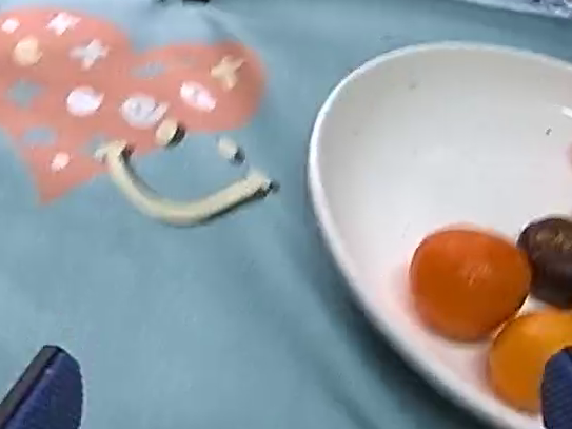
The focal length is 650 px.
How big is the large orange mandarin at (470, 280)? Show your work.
Real size: about 4.1 cm
Opposite edges: (470, 229), (470, 340)
Size in pixels = 340 - 229 = 111 px
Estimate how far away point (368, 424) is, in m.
0.205
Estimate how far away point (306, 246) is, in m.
0.257
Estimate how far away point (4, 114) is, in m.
0.272
